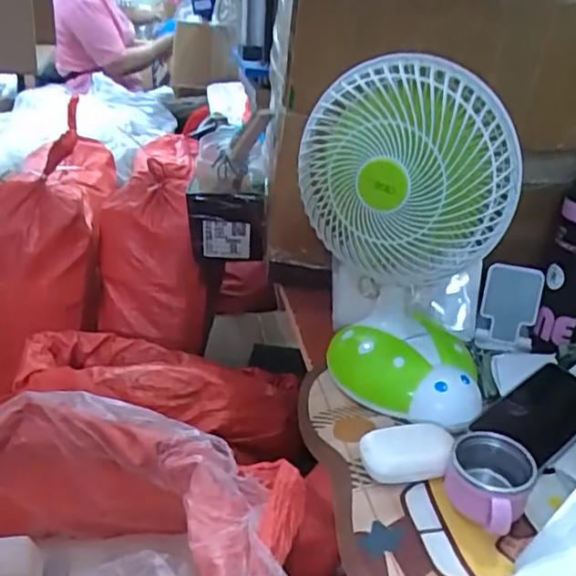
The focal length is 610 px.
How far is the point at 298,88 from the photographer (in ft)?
2.421

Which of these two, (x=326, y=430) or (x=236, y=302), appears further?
(x=236, y=302)

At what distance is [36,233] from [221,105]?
788 mm

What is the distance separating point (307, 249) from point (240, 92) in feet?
2.544

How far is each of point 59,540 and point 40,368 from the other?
22.9 cm

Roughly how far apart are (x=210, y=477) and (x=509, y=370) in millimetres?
331

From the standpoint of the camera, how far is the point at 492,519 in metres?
0.480

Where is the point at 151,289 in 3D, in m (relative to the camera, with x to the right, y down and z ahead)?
(-0.229, 0.002, 1.025)

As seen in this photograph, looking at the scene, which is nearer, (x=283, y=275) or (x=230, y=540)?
(x=230, y=540)

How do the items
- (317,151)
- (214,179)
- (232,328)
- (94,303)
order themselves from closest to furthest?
(317,151)
(214,179)
(94,303)
(232,328)

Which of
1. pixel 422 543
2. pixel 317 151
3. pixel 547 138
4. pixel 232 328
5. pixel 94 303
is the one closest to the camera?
pixel 422 543

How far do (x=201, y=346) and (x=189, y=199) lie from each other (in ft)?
0.990

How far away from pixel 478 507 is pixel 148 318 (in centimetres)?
70.6

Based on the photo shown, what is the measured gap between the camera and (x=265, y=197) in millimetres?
845

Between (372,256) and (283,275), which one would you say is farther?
(283,275)

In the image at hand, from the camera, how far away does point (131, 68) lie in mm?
1700

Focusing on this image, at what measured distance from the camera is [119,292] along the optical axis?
1.058 m

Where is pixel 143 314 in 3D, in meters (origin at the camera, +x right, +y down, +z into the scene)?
(-0.250, 0.046, 1.055)

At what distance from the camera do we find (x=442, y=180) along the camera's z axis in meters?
0.524

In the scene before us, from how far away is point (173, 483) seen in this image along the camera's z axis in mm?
624

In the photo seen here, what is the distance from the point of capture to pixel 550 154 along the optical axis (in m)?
0.670

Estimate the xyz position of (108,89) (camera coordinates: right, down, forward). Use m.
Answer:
(-0.465, -0.512, 1.579)

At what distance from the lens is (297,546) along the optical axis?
2.021ft
